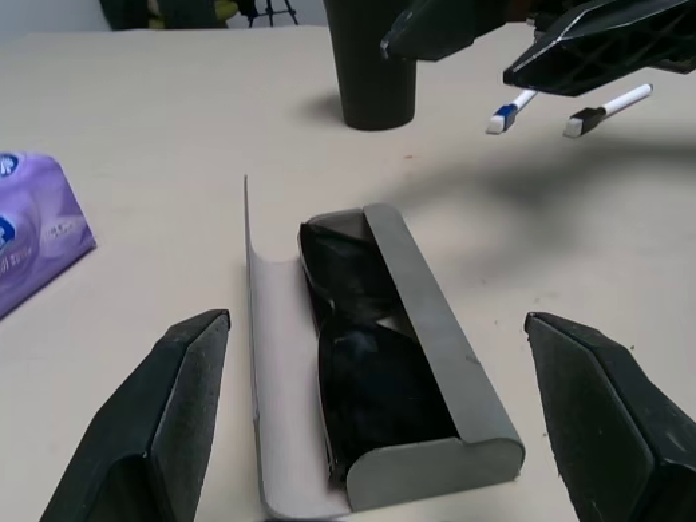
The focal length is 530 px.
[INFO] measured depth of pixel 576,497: 10 cm
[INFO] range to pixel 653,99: 43 cm
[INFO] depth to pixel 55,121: 55 cm
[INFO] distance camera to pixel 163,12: 154 cm
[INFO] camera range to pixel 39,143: 50 cm
